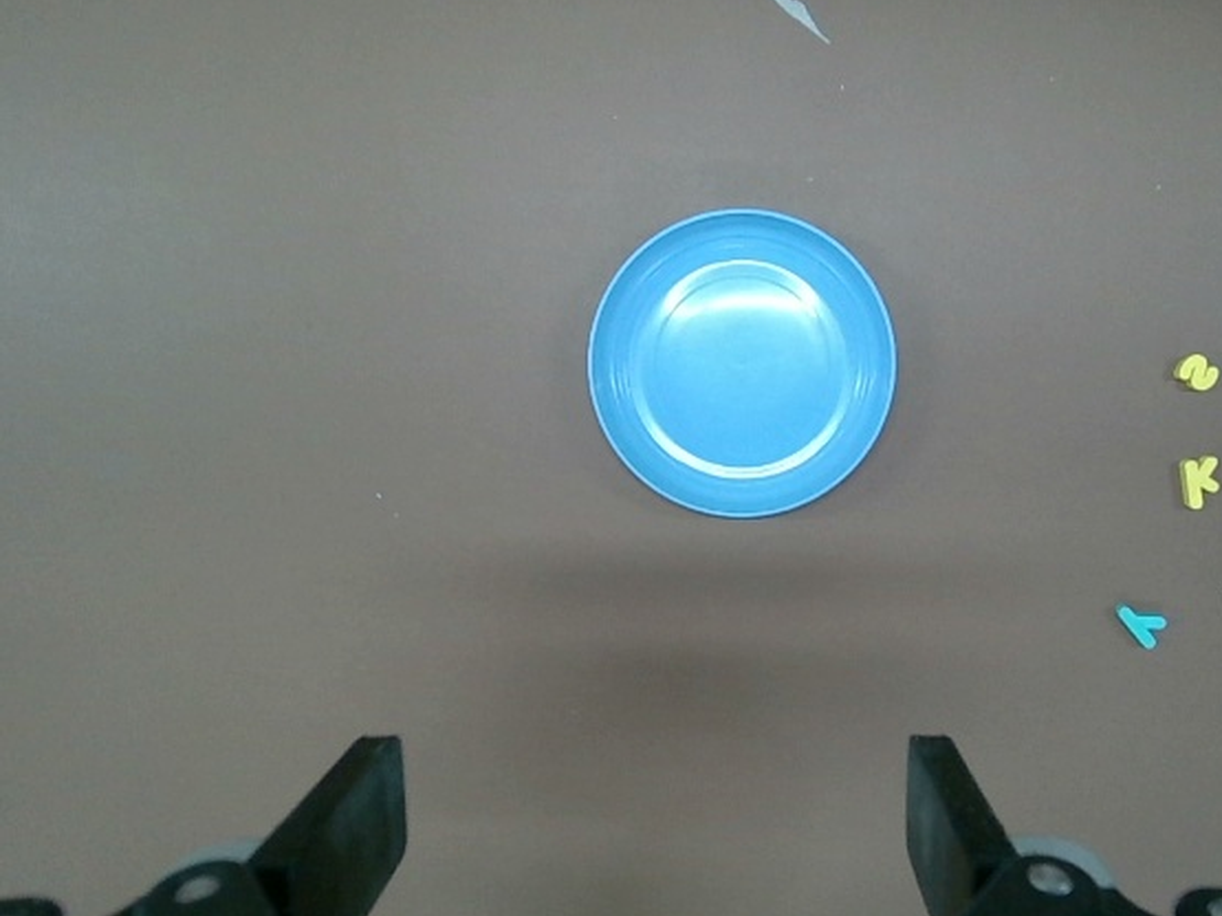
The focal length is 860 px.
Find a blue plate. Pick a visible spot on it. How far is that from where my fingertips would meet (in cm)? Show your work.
Where the fingertips would meet: at (657, 755), depth ≈ 16.4 cm
Blue plate: at (740, 351), depth ≈ 56.2 cm
Forward = object depth - fingertip depth = 56.2 - 16.4 = 39.8 cm
Right of the fingertips ≈ 3.0 cm
Down from the fingertips ≈ -11.6 cm
Straight-line distance = √(forward² + right² + down²) = √(39.8² + 3.0² + (-11.6)²) = 41.6 cm
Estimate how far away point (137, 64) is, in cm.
57.1
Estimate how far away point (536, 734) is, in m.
0.597
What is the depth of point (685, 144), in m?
0.563
